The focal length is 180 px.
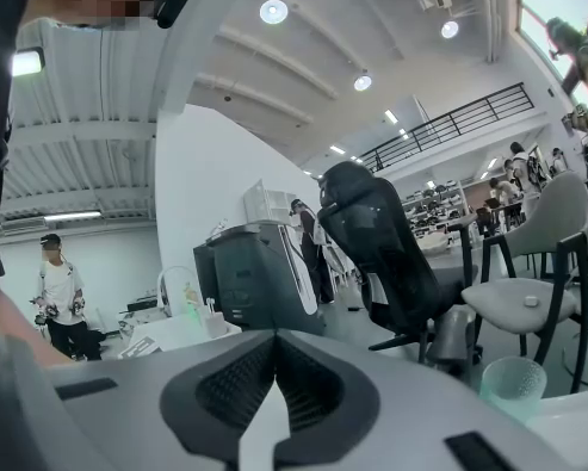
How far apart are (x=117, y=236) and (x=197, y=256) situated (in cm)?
369.3

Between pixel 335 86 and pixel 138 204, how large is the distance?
23.274 ft

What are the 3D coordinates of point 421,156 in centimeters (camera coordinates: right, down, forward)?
(363.4, -223.9, 439.6)

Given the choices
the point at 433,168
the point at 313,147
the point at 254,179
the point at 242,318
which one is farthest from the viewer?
the point at 313,147

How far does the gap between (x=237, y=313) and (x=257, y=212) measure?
65.62 inches

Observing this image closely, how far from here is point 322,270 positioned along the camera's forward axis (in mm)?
2479

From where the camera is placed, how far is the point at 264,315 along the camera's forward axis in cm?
109.0

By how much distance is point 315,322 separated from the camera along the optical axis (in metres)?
1.378

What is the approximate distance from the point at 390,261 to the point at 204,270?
131.2 centimetres

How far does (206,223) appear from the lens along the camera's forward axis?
2119 millimetres

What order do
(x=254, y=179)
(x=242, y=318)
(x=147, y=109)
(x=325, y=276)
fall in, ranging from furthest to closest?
(x=254, y=179) → (x=325, y=276) → (x=147, y=109) → (x=242, y=318)

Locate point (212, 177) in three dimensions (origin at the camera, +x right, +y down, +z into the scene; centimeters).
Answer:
(-115.6, -85.3, 239.2)

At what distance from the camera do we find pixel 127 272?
120.45 inches

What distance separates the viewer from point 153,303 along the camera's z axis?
177.7 cm

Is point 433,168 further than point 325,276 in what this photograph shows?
Yes

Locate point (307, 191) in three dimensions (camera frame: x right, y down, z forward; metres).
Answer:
(0.292, -0.971, 3.924)

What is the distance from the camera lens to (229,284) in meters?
1.227

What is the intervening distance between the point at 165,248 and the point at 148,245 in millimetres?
3495

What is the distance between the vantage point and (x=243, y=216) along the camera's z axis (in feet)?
8.774

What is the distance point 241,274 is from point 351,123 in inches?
278.16

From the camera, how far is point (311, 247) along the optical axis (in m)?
2.452

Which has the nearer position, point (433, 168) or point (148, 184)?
point (148, 184)

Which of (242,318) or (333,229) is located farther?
(242,318)
